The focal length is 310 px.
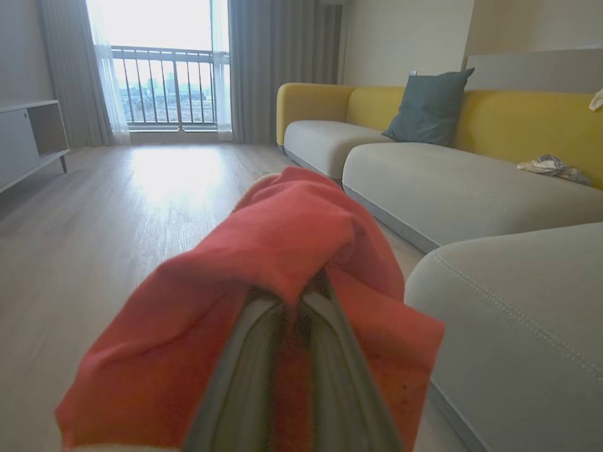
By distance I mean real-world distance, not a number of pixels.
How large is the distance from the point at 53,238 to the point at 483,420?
1.55 m

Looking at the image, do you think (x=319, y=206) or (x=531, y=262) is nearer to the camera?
(x=319, y=206)

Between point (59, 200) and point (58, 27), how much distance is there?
6.329ft

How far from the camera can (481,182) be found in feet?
3.31

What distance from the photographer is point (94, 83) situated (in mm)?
2722

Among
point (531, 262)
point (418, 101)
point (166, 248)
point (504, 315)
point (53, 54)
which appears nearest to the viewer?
point (504, 315)

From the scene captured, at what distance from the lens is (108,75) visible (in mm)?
2815

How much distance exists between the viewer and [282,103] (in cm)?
271.9

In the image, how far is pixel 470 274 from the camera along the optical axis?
53.7cm

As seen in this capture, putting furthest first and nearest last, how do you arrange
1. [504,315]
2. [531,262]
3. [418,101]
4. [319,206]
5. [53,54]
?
[53,54]
[418,101]
[531,262]
[504,315]
[319,206]

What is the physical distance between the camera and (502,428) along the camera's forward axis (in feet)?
1.49

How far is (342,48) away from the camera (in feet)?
11.32

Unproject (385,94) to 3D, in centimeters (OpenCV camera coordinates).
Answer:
(62.1, -97.2, 224.0)

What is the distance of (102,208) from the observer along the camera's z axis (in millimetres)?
1573

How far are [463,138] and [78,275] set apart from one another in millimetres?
1841

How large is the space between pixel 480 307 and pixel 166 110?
140.19 inches

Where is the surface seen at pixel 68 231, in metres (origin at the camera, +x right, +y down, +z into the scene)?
(-1.023, 0.027, 1.322)

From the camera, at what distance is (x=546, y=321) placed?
16.58 inches

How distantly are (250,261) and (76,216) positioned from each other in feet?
5.76

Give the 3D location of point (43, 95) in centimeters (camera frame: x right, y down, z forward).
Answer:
(-216.3, -109.6, 245.5)

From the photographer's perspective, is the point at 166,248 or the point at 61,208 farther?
the point at 61,208

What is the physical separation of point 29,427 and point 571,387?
3.001 feet

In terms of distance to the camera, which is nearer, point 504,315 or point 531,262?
point 504,315
